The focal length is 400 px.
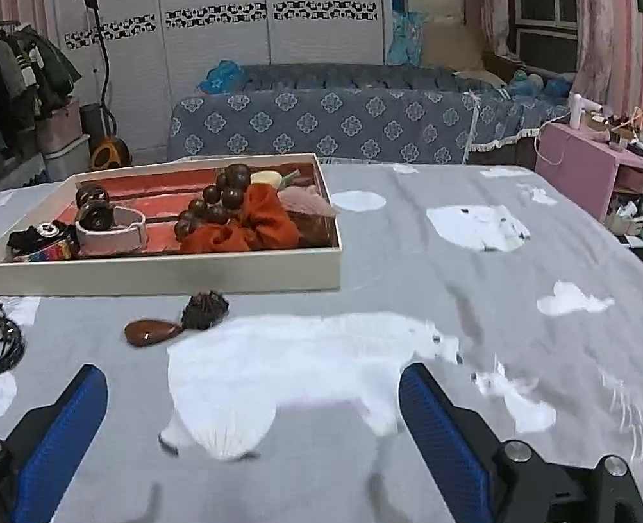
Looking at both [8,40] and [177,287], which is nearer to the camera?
[177,287]

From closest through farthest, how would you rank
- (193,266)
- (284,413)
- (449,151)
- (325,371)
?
1. (284,413)
2. (325,371)
3. (193,266)
4. (449,151)

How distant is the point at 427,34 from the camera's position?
10.148 ft

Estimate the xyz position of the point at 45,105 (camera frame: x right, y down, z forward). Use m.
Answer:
(-1.680, -1.003, 1.892)

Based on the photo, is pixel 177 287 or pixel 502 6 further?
pixel 502 6

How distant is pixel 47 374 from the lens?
20.3cm

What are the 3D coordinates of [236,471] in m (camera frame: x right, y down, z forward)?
(-0.036, 0.099, 0.164)

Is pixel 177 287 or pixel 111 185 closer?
pixel 177 287

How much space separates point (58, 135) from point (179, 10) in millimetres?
1503

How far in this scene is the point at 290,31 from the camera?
2.978 metres

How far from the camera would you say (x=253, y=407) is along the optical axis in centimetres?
19.9

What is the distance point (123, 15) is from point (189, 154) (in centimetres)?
237.6

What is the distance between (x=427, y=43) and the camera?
3.124 metres

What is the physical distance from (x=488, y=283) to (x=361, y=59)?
11.148 ft

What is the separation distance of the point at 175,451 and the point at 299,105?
1444mm

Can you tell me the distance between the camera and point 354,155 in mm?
1562

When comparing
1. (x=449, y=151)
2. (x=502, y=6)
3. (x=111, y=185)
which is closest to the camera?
(x=111, y=185)

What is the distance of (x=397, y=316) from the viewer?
0.867ft

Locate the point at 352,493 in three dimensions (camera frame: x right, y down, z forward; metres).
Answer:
(0.018, 0.103, 0.155)

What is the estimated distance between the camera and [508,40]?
9.037ft

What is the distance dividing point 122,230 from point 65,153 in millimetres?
2775

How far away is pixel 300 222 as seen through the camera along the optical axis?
314 mm

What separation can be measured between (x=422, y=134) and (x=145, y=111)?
8.641 feet
